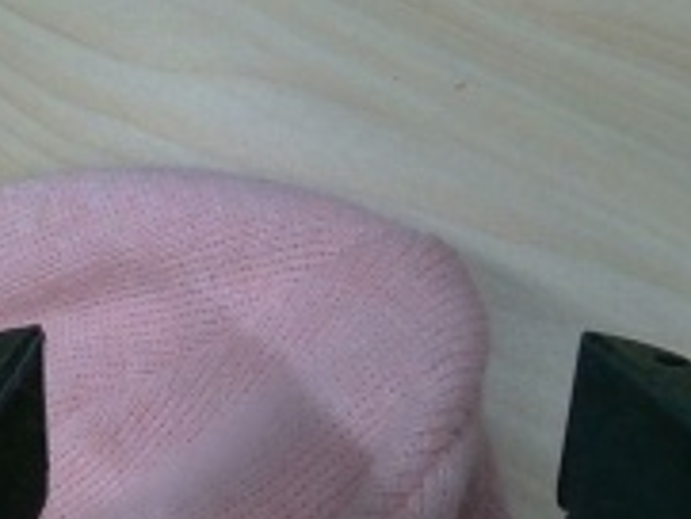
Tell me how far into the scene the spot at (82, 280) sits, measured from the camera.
14.5 cm
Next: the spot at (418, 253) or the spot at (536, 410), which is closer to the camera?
the spot at (418, 253)
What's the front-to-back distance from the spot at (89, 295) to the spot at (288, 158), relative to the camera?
3.9 cm
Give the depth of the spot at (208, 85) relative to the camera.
19.4 cm
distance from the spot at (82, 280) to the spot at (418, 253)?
5.9 cm
